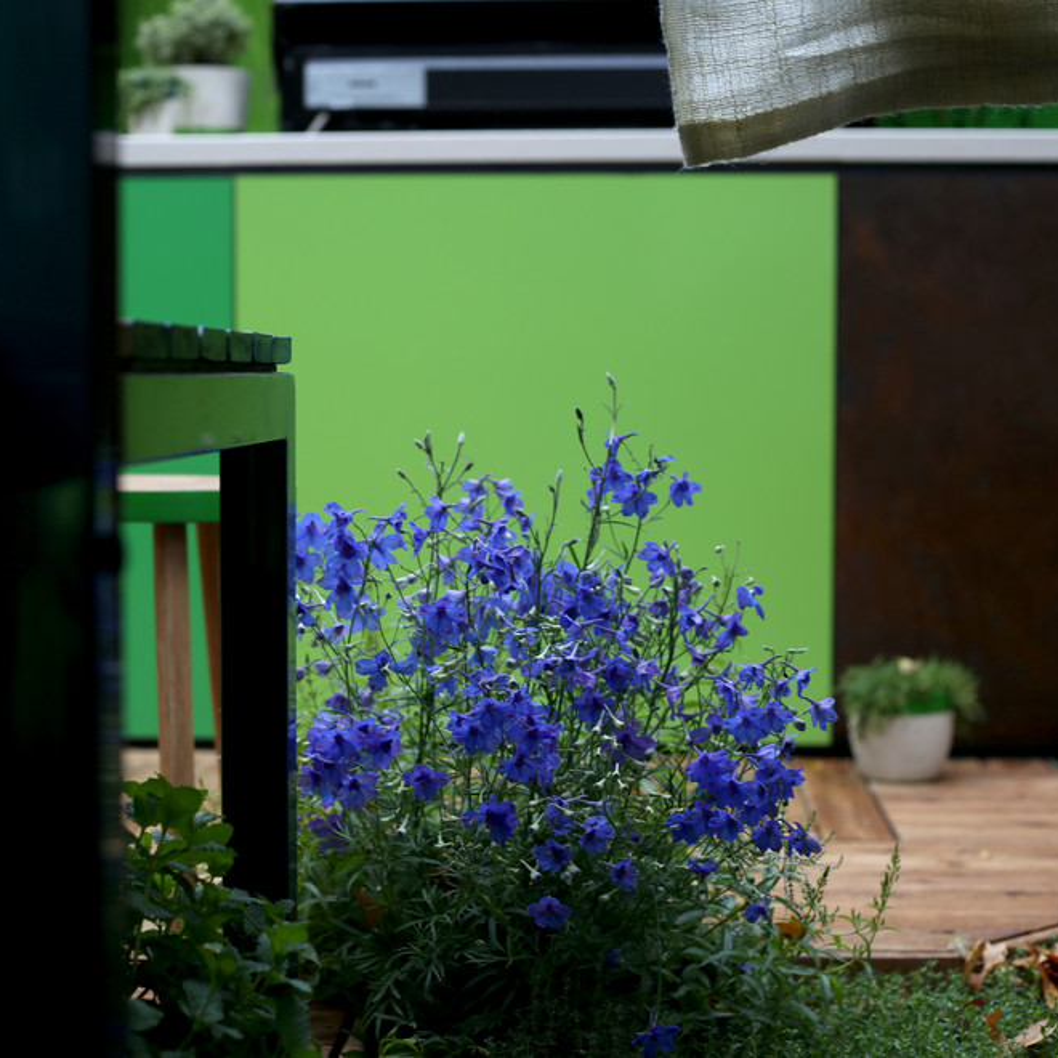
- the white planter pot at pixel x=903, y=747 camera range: 3.42 m
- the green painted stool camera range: 2.73 m
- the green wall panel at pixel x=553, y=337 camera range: 3.56 m
